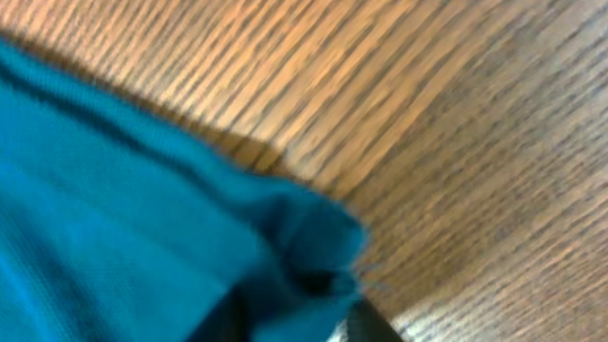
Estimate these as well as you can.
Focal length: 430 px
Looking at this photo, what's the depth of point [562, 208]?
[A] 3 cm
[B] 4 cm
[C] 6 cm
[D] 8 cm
D
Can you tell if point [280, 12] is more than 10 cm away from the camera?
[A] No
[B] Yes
A
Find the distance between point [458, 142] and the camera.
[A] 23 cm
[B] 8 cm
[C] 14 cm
B
